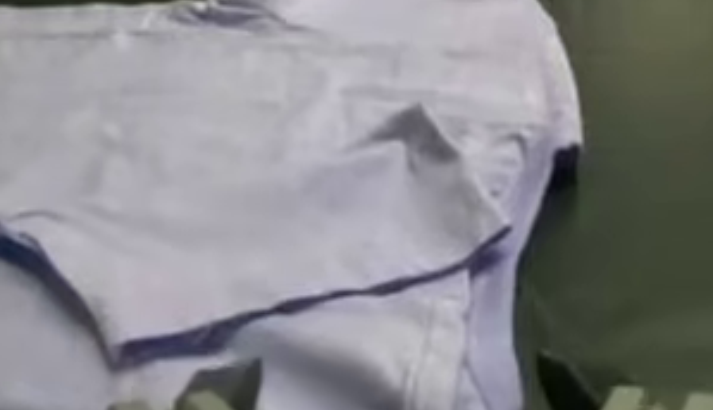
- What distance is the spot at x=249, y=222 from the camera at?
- about 320 mm
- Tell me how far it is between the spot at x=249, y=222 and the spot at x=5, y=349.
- about 102 mm
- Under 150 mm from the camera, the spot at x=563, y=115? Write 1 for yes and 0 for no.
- 0
